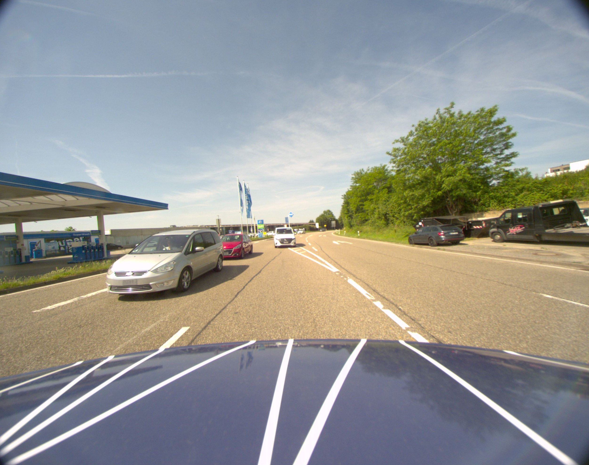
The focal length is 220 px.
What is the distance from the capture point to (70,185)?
1475cm

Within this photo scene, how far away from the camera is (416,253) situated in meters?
12.6

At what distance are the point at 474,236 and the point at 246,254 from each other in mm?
17850

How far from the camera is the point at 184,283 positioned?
5.77 m

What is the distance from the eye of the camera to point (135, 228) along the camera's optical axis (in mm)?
50346

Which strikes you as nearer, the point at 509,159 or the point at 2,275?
the point at 2,275

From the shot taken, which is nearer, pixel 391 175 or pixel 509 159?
pixel 509 159

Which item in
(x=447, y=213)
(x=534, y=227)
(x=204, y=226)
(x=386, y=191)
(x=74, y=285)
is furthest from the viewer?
(x=204, y=226)

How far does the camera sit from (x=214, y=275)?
8444 mm

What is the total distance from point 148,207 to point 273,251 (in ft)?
48.5

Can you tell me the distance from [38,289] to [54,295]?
142 cm

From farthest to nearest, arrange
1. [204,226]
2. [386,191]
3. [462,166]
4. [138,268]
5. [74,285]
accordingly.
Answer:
[204,226] → [386,191] → [462,166] → [74,285] → [138,268]

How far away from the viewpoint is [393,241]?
68.1 feet

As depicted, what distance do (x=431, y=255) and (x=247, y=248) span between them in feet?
34.5

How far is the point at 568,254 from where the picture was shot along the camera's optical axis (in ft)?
30.5

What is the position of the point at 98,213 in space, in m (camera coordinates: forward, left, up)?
(21.39, 19.78, 1.93)

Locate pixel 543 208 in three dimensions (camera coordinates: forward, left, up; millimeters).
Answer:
(11680, -13292, 1292)

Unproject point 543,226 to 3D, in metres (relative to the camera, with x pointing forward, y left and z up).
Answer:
(11.74, -13.33, 0.33)

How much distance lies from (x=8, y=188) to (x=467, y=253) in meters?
24.8

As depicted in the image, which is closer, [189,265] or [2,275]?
[189,265]

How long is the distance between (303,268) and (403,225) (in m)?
21.1

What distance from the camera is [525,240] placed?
490 inches

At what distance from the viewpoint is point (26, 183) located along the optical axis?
1209cm
